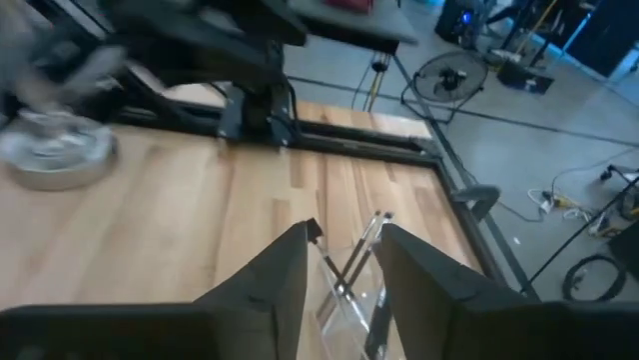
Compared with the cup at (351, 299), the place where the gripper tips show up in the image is higher.
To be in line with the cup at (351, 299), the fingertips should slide 3.2 cm to the right.
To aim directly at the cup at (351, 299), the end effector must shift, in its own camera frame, down.
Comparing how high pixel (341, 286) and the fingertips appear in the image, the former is lower.
